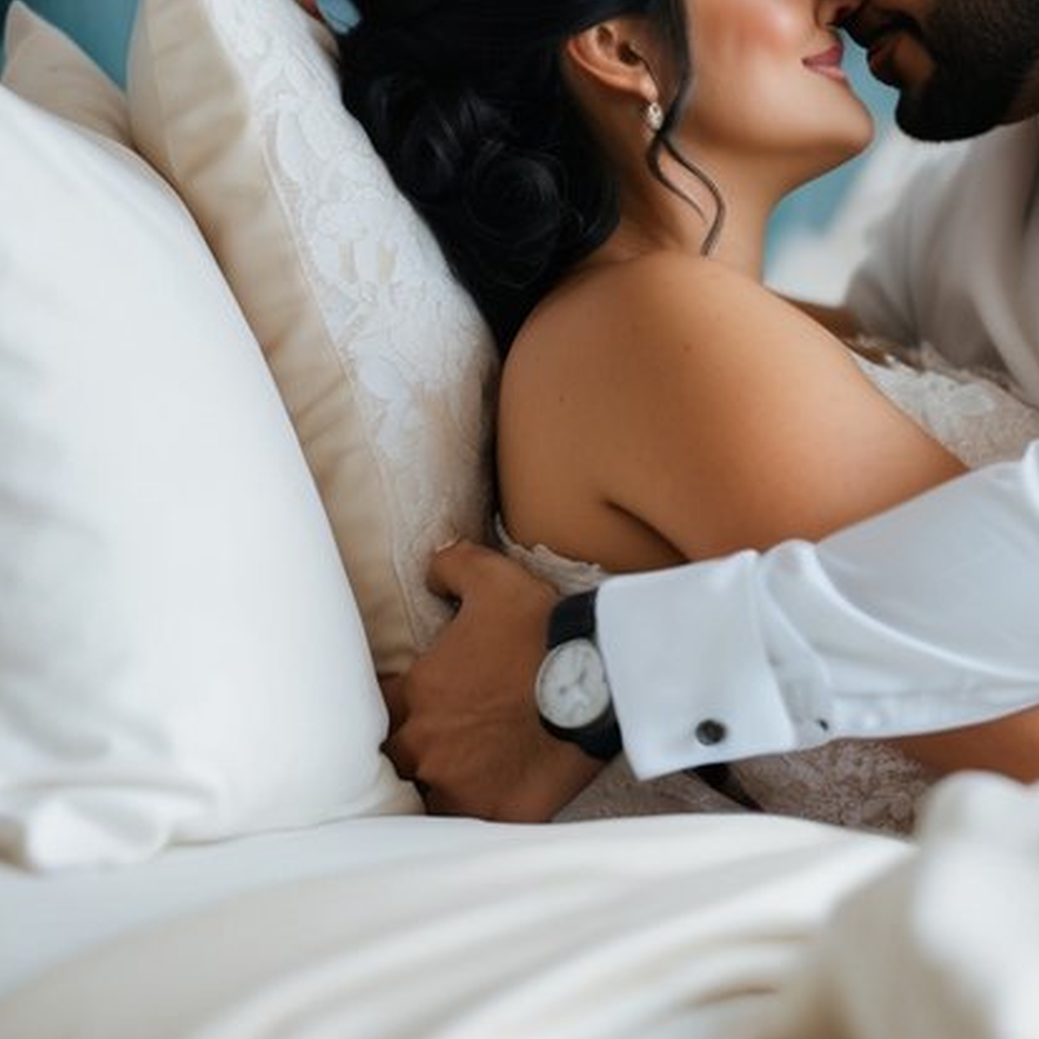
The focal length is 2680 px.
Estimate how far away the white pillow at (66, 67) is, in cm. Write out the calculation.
Edge pixels: (3, 37), (132, 133)
Real size: about 10.7 cm
Apparent size = sqrt((132 - 3)^2 + (133 - 37)^2) = 161 px
Depth = focal length * real size / apparent size = 2680 * 10.7 / 161 = 178.1 cm
